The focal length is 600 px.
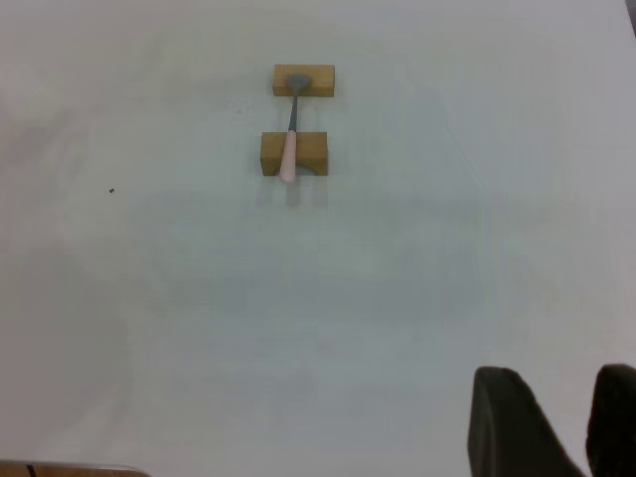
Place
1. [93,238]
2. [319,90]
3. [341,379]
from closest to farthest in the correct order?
1. [341,379]
2. [93,238]
3. [319,90]

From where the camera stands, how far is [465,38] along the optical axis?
2.123 feet

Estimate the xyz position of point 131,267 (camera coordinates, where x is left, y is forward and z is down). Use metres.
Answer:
(0.157, 0.524, 0.021)

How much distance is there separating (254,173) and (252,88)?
0.350ft

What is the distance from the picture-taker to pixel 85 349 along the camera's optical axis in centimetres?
49.0

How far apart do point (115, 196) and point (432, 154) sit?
0.299 meters

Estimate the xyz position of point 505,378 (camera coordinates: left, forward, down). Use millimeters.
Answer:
(-37, 117, 26)

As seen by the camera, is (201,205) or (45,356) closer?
(45,356)

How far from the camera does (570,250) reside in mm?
519

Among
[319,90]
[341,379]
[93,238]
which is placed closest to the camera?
[341,379]

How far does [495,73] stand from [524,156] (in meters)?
0.107

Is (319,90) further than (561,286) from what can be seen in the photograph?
Yes

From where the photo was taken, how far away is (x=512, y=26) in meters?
0.653

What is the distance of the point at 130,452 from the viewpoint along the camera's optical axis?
0.449 meters

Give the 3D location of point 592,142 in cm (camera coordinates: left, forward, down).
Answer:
(-26.3, 57.4, -9.5)

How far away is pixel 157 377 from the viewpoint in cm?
47.6

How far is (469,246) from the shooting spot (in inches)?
20.63

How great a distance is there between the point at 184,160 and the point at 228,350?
19.9cm

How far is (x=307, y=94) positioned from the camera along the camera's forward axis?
0.611 metres

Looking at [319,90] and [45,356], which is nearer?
[45,356]

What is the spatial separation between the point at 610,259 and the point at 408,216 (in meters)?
0.171

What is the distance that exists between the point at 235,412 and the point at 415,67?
39.2cm

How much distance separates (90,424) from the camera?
1.508ft
